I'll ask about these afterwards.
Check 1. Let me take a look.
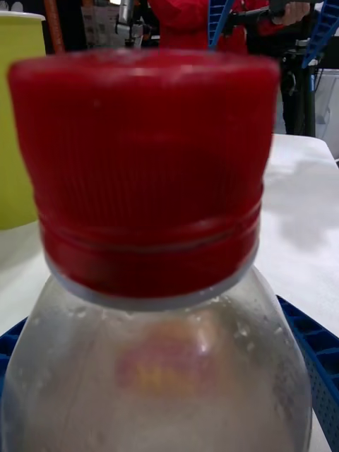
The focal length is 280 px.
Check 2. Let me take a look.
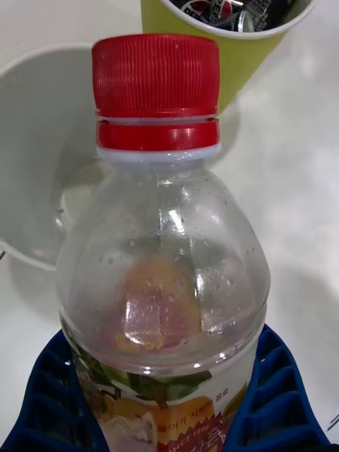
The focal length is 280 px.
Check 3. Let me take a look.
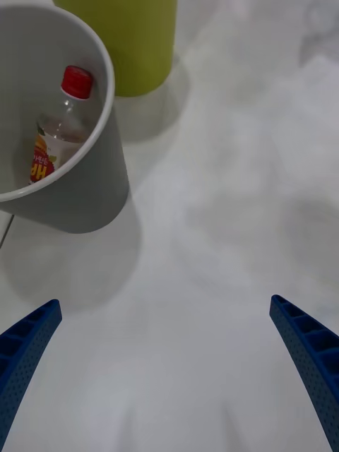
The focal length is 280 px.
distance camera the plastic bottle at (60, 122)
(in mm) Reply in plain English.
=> Estimated at 334 mm.
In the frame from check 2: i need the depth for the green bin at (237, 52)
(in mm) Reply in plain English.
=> I'd estimate 289 mm.
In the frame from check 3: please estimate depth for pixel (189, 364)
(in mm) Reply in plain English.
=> Approximately 390 mm.
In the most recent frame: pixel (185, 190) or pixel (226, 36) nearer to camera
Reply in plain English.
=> That would be pixel (185, 190).
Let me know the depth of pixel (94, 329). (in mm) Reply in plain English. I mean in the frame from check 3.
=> Maybe 407 mm.
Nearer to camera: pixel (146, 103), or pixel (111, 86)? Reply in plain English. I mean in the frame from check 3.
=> It looks like pixel (111, 86) is nearer.
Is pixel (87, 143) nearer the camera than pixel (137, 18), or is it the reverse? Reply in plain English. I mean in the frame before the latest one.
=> Pixel (87, 143), it seems.
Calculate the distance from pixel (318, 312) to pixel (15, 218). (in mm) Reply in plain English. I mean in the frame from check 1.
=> 362 mm
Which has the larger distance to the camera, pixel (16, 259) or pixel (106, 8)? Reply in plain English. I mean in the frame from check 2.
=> Pixel (106, 8).
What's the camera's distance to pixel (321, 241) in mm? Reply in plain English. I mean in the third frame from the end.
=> The depth is 341 mm.
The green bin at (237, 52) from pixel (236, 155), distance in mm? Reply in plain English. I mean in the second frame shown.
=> Straight line: 222 mm.
